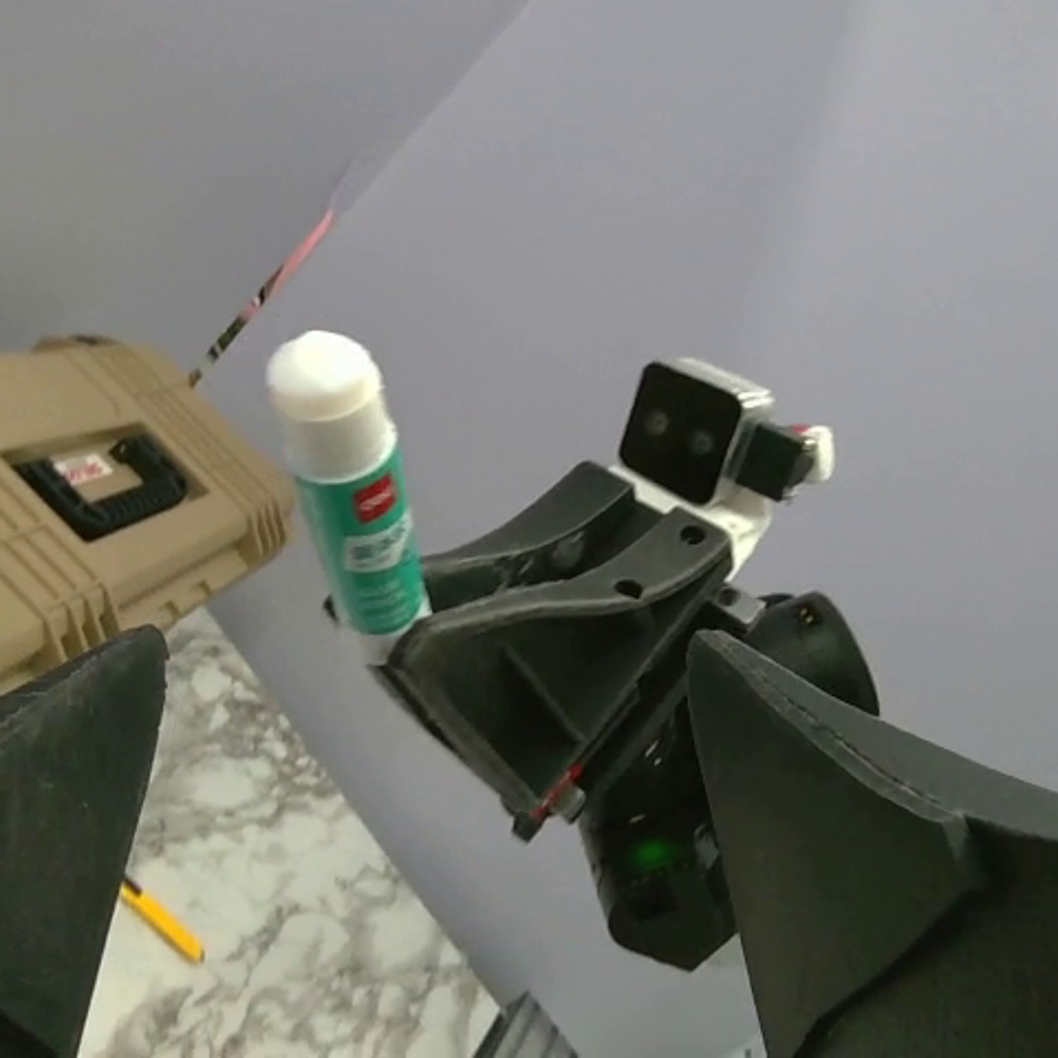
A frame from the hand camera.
the glue stick_width: 1.9 cm
point-to-point distance the yellow pencil @ (x=173, y=924)–the glue stick @ (x=322, y=375): 63.0 cm
the glue stick distance from lens: 13.9 cm
